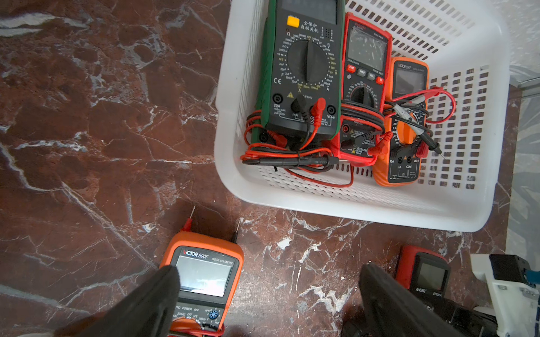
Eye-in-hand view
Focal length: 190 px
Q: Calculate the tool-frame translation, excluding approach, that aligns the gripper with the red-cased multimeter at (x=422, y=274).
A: The alignment correction needed for the red-cased multimeter at (x=422, y=274) in gripper coordinates is 10.0 in right and 7.9 in down.
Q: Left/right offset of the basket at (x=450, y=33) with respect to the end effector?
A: The sideways correction needed to align the end effector with the basket is 9.8 in right.
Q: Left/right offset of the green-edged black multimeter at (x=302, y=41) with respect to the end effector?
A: The sideways correction needed to align the end effector with the green-edged black multimeter at (x=302, y=41) is 1.4 in right.
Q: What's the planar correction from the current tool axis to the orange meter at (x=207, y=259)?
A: To center the orange meter at (x=207, y=259) on the tool axis, the gripper moves 2.5 in left and 3.2 in down.
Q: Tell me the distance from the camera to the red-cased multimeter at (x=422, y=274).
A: By my estimate, the red-cased multimeter at (x=422, y=274) is 12.3 in from the camera.
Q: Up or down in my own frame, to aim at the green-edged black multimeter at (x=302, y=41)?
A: Pointing the TCP at the green-edged black multimeter at (x=302, y=41) means moving it in the image up.
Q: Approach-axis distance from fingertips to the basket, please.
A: Looking down the gripper's axis, the fingertips are behind the basket by 9.7 in.
